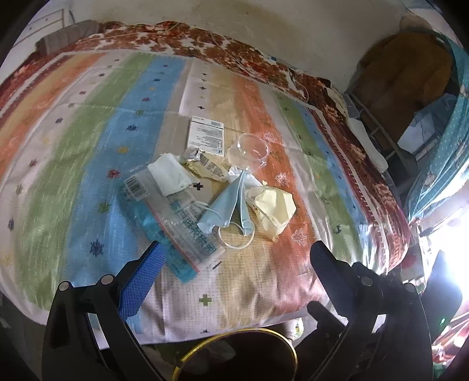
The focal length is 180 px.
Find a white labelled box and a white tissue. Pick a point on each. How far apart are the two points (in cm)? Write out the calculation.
White labelled box: pixel (206, 134), depth ~ 32.9 cm
White tissue: pixel (170, 175), depth ~ 26.0 cm
Difference in the image plane ~ 9.5 cm
Depth difference = 32.9 - 26.0 = 6.9 cm
Distance = sqrt(difference in the image plane**2 + depth difference**2) = sqrt(9.5**2 + 6.9**2) = 11.7 cm
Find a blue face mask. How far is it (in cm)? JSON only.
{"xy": [231, 205], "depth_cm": 23.4}
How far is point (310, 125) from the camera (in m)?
0.67
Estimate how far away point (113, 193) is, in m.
0.22
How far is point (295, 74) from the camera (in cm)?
89.4
